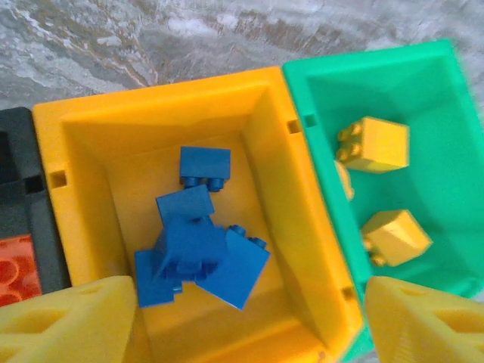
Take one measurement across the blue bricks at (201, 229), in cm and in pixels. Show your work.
Real size ≈ 8.4 cm
Opposite edges: (201, 288), (203, 148)
Apparent size = sqrt((203 - 201)^2 + (288 - 148)^2) = 140 px
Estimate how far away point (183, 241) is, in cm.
15.1
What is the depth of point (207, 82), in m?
0.15
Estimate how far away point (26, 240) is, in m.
0.15
